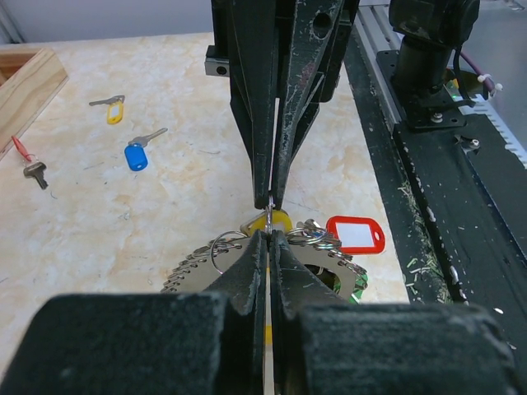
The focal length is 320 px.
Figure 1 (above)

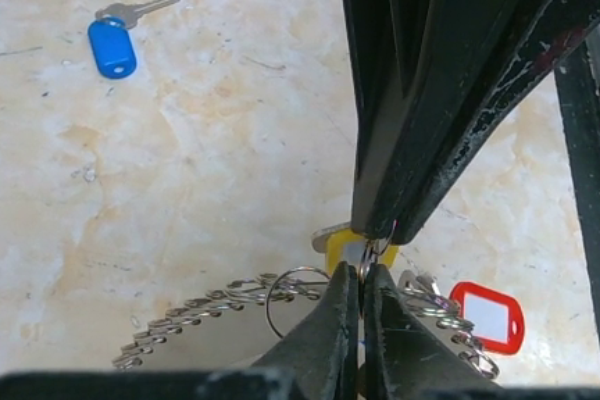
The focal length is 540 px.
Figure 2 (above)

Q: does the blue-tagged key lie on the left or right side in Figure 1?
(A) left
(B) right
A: A
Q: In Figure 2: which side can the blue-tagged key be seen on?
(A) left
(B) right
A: A
